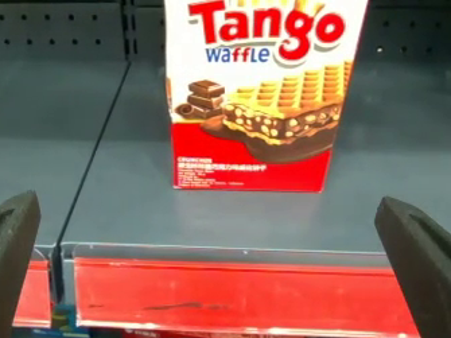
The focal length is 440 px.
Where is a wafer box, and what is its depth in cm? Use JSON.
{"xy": [261, 80], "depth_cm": 24.6}
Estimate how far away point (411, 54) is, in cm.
45.8
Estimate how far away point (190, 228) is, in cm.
26.7
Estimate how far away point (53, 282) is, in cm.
26.1
